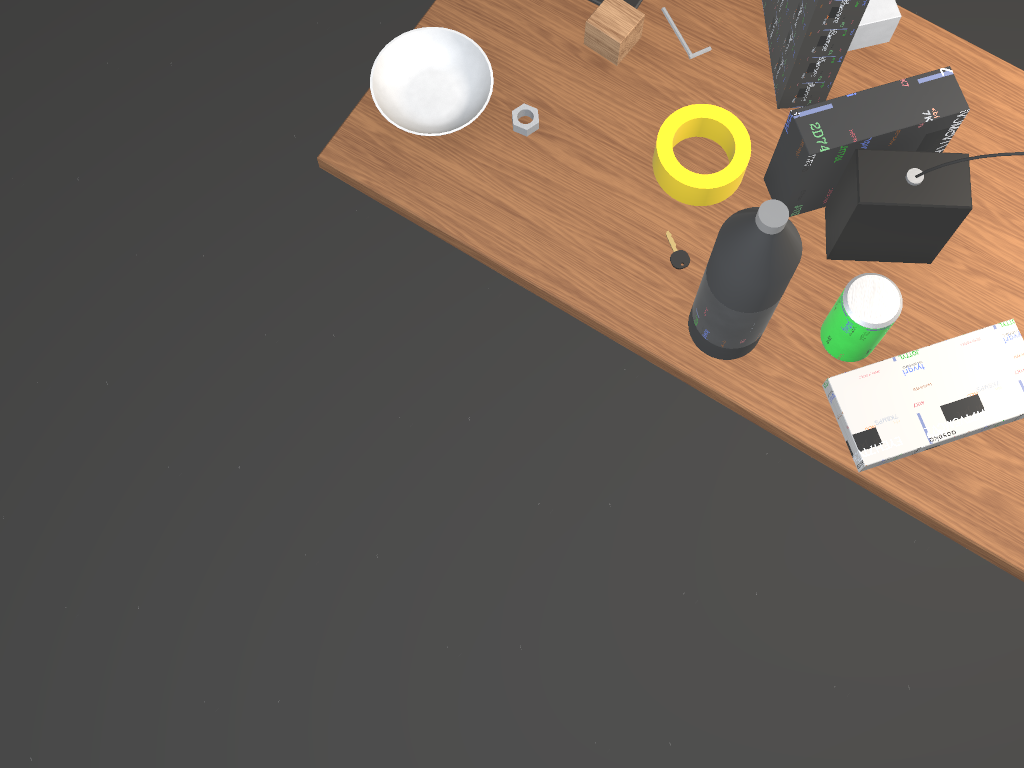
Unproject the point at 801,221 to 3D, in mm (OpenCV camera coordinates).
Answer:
(353, -198, 1666)

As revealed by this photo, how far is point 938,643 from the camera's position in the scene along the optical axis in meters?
2.153

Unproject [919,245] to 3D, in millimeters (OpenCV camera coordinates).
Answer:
(476, -162, 1598)

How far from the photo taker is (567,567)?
2187 mm

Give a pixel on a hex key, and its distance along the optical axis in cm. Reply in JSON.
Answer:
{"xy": [681, 38], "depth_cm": 173.8}

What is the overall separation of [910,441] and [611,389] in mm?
784

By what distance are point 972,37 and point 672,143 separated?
42.98 inches

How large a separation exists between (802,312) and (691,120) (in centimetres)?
26.8

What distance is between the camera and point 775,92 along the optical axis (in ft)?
5.633

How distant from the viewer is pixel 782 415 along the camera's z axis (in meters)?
1.590

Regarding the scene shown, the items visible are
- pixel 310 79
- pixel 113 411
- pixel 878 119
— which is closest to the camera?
pixel 878 119

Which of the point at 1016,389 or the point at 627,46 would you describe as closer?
the point at 1016,389

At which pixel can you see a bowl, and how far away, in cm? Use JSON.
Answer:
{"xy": [431, 81], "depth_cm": 171.9}

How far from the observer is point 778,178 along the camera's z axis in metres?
1.627

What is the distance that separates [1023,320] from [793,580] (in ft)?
2.284

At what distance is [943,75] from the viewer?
1.535 metres

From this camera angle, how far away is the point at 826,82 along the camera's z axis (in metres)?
1.658

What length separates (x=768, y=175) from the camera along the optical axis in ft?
5.447

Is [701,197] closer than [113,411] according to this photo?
Yes
